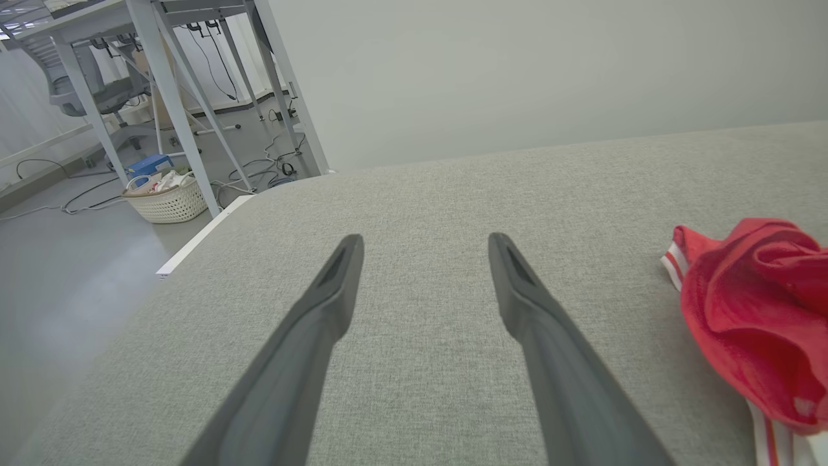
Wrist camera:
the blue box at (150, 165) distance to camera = 1387 millimetres
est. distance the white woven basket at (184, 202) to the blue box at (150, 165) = 364 millimetres
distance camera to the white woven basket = 1233 millimetres
